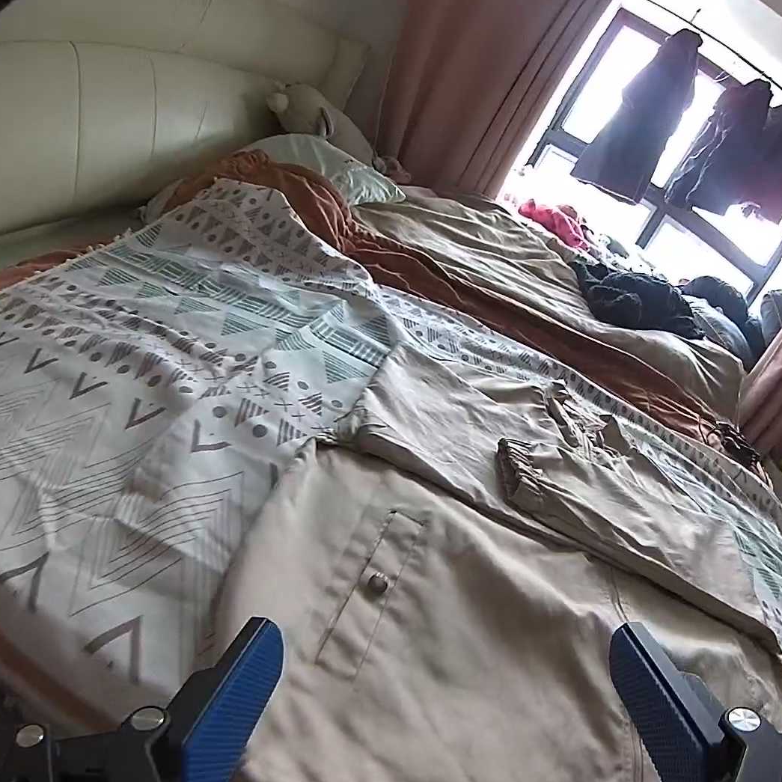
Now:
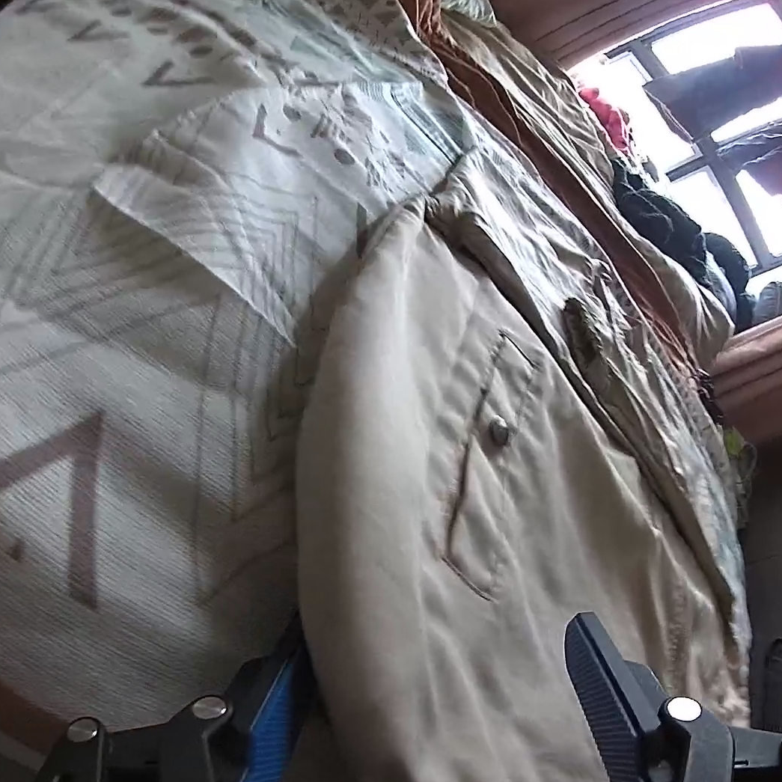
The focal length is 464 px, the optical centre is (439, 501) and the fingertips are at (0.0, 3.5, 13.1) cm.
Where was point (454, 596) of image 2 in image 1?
[318, 682]
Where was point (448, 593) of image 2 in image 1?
[312, 680]
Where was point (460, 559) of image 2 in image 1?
[326, 662]
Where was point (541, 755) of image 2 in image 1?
[400, 778]
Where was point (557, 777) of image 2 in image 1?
out of view
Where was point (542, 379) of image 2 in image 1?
[429, 533]
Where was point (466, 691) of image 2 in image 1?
[317, 732]
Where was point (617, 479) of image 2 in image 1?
[527, 583]
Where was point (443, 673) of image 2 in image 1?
[297, 720]
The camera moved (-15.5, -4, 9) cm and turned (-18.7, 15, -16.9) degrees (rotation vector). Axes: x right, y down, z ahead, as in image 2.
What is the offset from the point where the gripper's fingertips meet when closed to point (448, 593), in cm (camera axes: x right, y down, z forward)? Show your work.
Match in image 1: (312, 680)
Lens distortion: too large to triangulate
Depth ≈ 14.4 cm
Right of the camera = (x − centre x) × depth ÷ focal length = (448 − 439) × 14.4 ÷ 464 = 0.3 cm
Down from the camera = (y − centre y) × depth ÷ focal length = (593 − 501) × 14.4 ÷ 464 = 2.9 cm
Offset = (right, down, depth) − fingertips = (0.3, 2.9, 14.4) − (0.0, 3.5, 13.1) = (0.3, -0.6, 1.3) cm
Would closing now pinch that exact spot? maybe
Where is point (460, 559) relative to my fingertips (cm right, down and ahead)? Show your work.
Match in image 1: (326, 662)
Lens distortion: small
Without the rotation = (326, 662) rotated by (18.7, -15, 16.9) degrees = (171, 454)
Parallax in x = 171 − 460 = -289 px
Pixels from centre = 171 − 439 = -268 px
Depth = (focal length × move right − pixels from centre × move ahead) ÷ parallax = (464 × (-15.5) − (-268) × 9) ÷ (-289) = (-7192 − (-2412)) ÷ (-289) = -4780 ÷ (-289) = 16.5 cm
Right of the camera = (x − centre x) × depth ÷ focal length = (460 − 439) × 16.5 ÷ 464 = 0.7 cm
Down from the camera = (y − centre y) × depth ÷ focal length = (559 − 501) × 16.5 ÷ 464 = 2.1 cm
Offset = (right, down, depth) − fingertips = (0.7, 2.1, 16.5) − (0.0, 3.5, 13.1) = (0.7, -1.4, 3.4) cm
Would closing now pinch that exact spot? no
